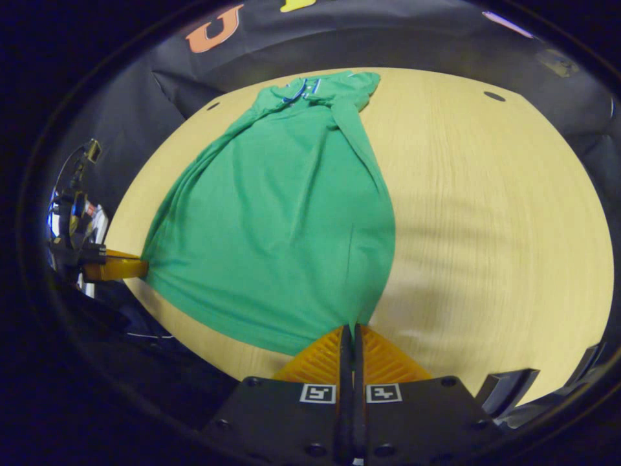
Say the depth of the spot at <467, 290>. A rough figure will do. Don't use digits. Twelve centimetres
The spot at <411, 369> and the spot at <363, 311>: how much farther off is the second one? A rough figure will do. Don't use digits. Seven centimetres
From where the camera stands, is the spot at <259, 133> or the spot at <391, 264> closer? The spot at <391, 264>
